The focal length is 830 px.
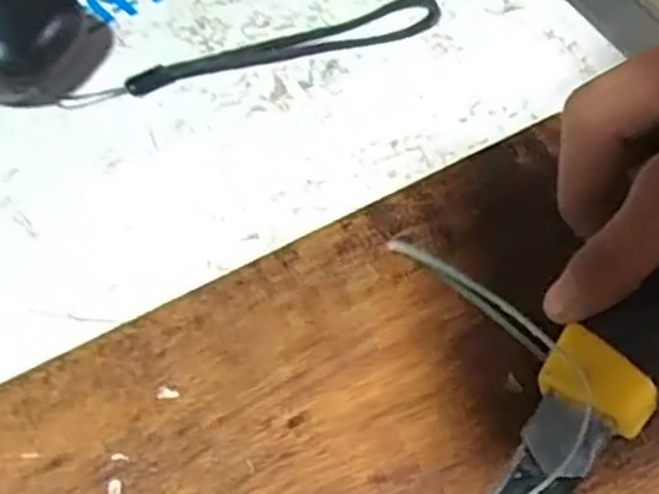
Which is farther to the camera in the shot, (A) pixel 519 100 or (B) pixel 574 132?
(A) pixel 519 100

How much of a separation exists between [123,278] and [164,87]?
0.08 m

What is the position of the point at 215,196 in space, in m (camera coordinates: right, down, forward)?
(-0.038, -0.017, 0.278)

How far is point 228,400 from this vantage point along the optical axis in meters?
0.23

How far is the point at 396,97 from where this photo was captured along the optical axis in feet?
1.00

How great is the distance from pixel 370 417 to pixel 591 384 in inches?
2.38

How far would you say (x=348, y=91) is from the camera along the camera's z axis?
1.014 feet

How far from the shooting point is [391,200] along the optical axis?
0.901ft

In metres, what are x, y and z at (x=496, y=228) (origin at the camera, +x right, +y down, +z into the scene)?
(0.054, -0.006, 0.269)

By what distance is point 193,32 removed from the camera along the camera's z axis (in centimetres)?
32.6

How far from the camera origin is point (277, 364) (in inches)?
9.40

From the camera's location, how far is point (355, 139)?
293 millimetres

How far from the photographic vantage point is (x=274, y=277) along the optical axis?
0.26 metres

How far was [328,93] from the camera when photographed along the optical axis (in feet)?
1.01

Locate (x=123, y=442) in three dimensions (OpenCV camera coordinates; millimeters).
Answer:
(-54, 52, 224)

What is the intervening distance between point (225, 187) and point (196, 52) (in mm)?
69

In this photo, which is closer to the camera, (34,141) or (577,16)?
(34,141)

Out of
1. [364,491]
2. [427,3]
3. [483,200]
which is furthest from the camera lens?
[427,3]

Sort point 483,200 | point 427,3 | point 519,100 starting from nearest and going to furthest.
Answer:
point 483,200
point 519,100
point 427,3

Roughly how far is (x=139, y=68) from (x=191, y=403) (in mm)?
141

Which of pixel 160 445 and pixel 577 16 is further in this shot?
pixel 577 16

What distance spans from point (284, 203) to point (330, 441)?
0.281ft

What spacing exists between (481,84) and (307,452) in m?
0.16
